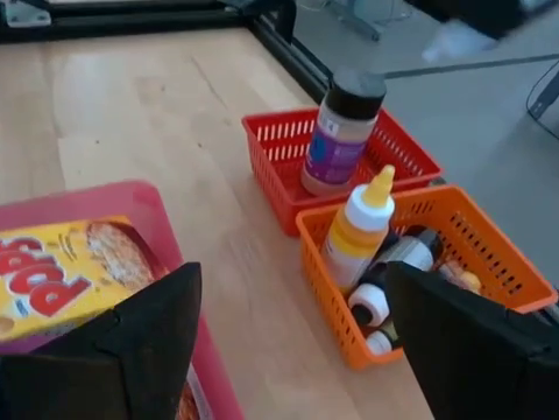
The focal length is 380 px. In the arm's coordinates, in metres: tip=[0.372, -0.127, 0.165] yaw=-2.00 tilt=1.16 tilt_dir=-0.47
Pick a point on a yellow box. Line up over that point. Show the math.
Yellow box: at (11, 293)
Going straight down, the gripper lands: below the picture
Gap right in the picture ≈ -0.123 m
Gap up in the picture ≈ 0.037 m
Picture right, in the arm's axes = (cos(yaw), sin(yaw)) = (cos(-2.00), sin(-2.00)) = (-0.416, -0.909)
Picture up, in the arm's axes = (-sin(yaw), cos(yaw)) = (0.909, -0.416)
Move = gap right × picture right + gap up × picture up = -0.123 × (-0.416, -0.909) + 0.037 × (0.909, -0.416) = (0.085, 0.096) m
New position = tip + move = (0.372, -0.127) + (0.085, 0.096) = (0.457, -0.031) m
Distance to move = √(0.085² + 0.096²) = 0.128 m
Lined up to begin with (within 0.02 m)? 0.128 ≥ 0.02, so no
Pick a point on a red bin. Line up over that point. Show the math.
Red bin: at (283, 145)
Going straight down, the gripper lands: below the picture
Gap right in the picture ≈ 0.028 m
Gap up in the picture ≈ 0.246 m
Picture right, in the arm's axes = (cos(yaw), sin(yaw)) = (cos(-2.00), sin(-2.00)) = (-0.416, -0.909)
Picture up, in the arm's axes = (-sin(yaw), cos(yaw)) = (0.909, -0.416)
Move = gap right × picture right + gap up × picture up = 0.028 × (-0.416, -0.909) + 0.246 × (0.909, -0.416) = (0.212, -0.128) m
New position = tip + move = (0.372, -0.127) + (0.212, -0.128) = (0.584, -0.255) m
Distance to move = √(0.212² + (-0.128)²) = 0.248 m
Lined up to begin with (within 0.02 m)? 0.248 ≥ 0.02, so no
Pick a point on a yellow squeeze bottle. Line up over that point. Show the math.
Yellow squeeze bottle: at (359, 228)
Going straight down, the gripper lands: below the picture
Gap right in the picture ≈ 0.060 m
Gap up in the picture ≈ 0.093 m
Picture right, in the arm's axes = (cos(yaw), sin(yaw)) = (cos(-2.00), sin(-2.00)) = (-0.416, -0.909)
Picture up, in the arm's axes = (-sin(yaw), cos(yaw)) = (0.909, -0.416)
Move = gap right × picture right + gap up × picture up = 0.060 × (-0.416, -0.909) + 0.093 × (0.909, -0.416) = (0.060, -0.093) m
New position = tip + move = (0.372, -0.127) + (0.060, -0.093) = (0.432, -0.220) m
Distance to move = √(0.060² + (-0.093)²) = 0.111 m
Lined up to begin with (within 0.02 m)? 0.111 ≥ 0.02, so no
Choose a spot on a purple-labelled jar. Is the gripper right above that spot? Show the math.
Purple-labelled jar: at (341, 130)
Going straight down, the gripper lands: below the picture
Gap right in the picture ≈ 0.064 m
Gap up in the picture ≈ 0.195 m
Picture right, in the arm's axes = (cos(yaw), sin(yaw)) = (cos(-2.00), sin(-2.00)) = (-0.416, -0.909)
Picture up, in the arm's axes = (-sin(yaw), cos(yaw)) = (0.909, -0.416)
Move = gap right × picture right + gap up × picture up = 0.064 × (-0.416, -0.909) + 0.195 × (0.909, -0.416) = (0.151, -0.139) m
New position = tip + move = (0.372, -0.127) + (0.151, -0.139) = (0.523, -0.266) m
Distance to move = √(0.151² + (-0.139)²) = 0.205 m
Lined up (within 0.02 m)? 0.205 ≥ 0.02, so no
